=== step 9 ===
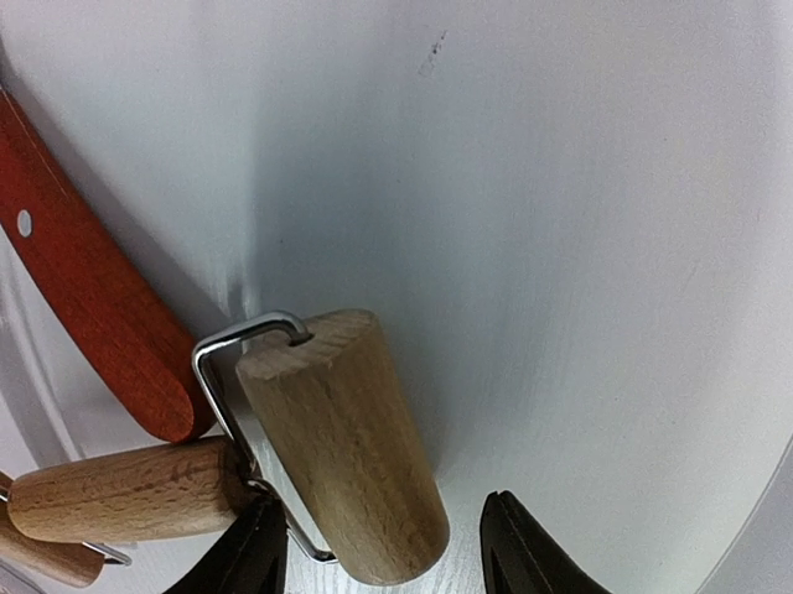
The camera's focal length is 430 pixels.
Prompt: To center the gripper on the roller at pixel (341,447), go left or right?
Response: left

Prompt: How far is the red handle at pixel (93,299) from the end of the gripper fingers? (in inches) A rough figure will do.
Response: 4

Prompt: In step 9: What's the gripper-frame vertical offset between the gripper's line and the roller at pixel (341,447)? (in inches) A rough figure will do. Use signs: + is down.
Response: -1

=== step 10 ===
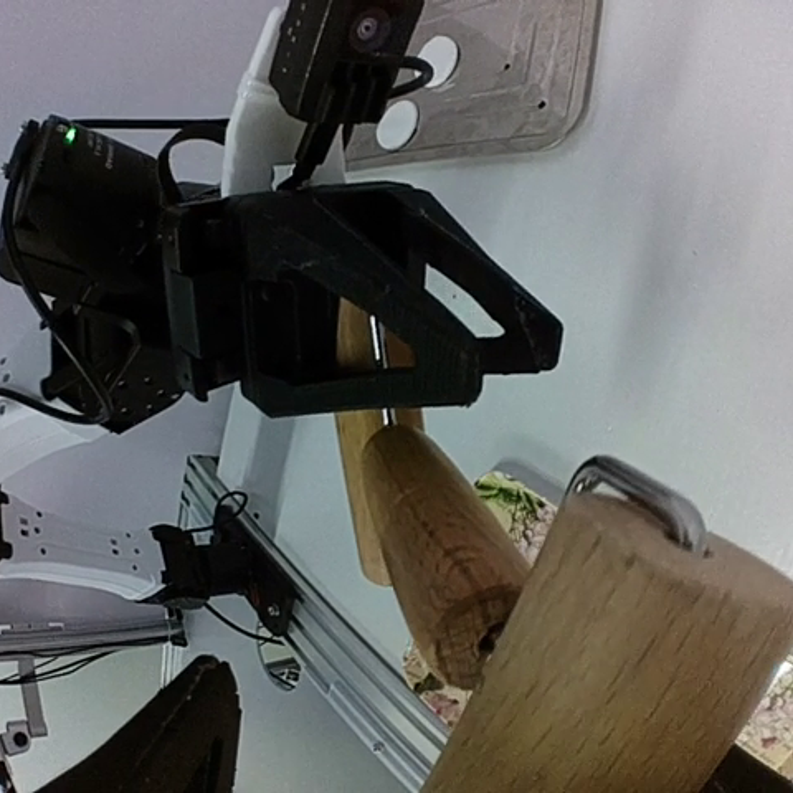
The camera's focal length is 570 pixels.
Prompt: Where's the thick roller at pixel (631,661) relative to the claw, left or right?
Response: right

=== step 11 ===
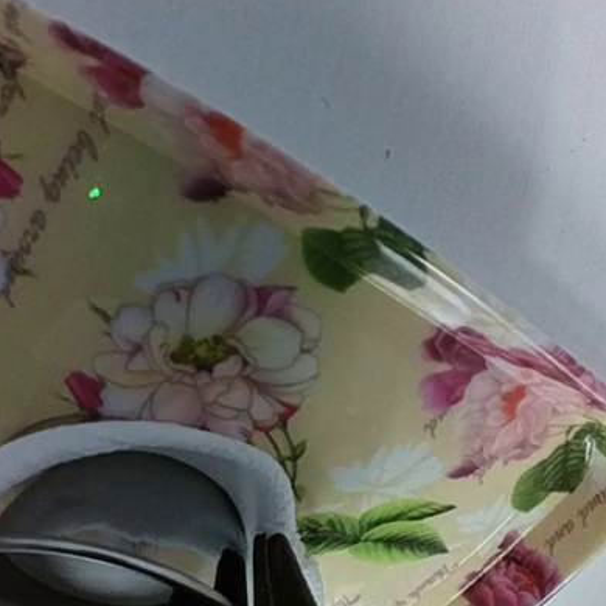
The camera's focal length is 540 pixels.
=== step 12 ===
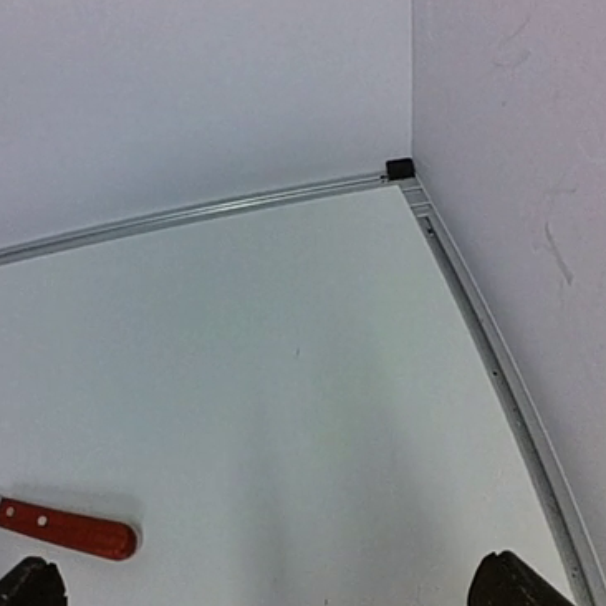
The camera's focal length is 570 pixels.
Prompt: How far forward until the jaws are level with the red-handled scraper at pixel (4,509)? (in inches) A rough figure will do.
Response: 8

